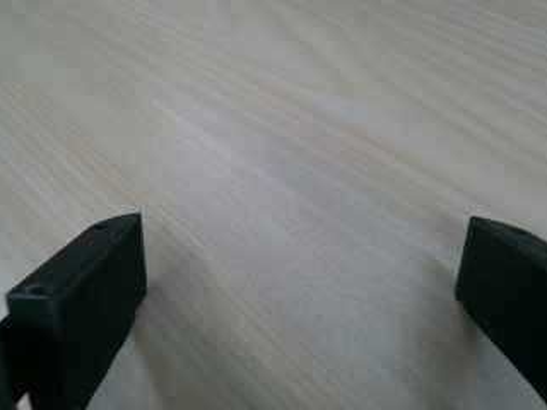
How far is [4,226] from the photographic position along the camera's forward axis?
4.28 inches

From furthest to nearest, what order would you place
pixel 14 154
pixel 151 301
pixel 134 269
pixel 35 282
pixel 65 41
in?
1. pixel 65 41
2. pixel 14 154
3. pixel 151 301
4. pixel 134 269
5. pixel 35 282

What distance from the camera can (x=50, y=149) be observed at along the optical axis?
0.122 metres

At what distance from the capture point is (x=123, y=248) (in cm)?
7.1

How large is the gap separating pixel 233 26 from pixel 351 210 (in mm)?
94

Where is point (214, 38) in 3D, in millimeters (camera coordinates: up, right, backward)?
(68, -24, -149)

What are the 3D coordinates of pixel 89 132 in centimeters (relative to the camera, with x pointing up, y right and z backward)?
(2.5, -6.3, -12.6)

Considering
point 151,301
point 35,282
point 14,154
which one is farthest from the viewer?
point 14,154

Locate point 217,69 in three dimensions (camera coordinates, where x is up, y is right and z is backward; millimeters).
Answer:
(52, -21, -141)

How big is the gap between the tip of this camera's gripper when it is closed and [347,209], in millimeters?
17

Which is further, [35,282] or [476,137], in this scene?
[476,137]

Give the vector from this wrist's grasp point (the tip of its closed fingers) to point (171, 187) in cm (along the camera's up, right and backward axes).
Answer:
(1.2, -3.8, -0.4)

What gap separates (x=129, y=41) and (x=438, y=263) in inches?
5.50

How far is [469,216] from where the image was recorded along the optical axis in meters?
0.114

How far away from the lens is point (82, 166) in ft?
0.391

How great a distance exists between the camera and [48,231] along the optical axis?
10.8 centimetres

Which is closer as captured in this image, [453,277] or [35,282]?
[35,282]

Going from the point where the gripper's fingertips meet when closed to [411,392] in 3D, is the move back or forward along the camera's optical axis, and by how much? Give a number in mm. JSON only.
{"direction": "back", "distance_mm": 22}

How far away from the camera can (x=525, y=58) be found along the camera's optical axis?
147 mm

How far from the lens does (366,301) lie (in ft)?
0.330

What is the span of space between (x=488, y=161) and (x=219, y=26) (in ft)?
0.375

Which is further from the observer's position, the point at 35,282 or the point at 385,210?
the point at 385,210

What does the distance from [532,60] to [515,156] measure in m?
0.050

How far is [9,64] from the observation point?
0.142m

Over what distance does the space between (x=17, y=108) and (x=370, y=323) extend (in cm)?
13.9

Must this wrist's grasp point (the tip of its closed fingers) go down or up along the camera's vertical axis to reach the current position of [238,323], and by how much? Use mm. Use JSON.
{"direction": "down", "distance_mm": 25}
